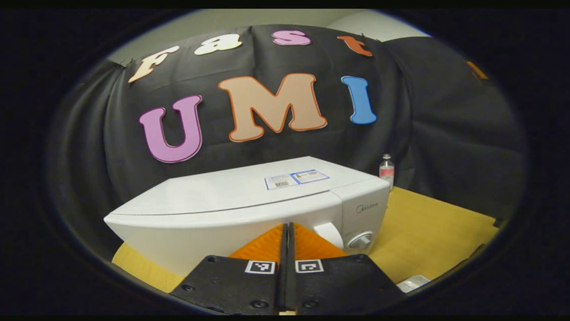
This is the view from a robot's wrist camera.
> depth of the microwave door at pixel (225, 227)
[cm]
12.3
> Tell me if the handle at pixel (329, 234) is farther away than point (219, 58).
no
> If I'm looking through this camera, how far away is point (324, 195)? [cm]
15.8
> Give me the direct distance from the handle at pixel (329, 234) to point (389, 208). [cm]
44.2
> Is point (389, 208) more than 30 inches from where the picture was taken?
no
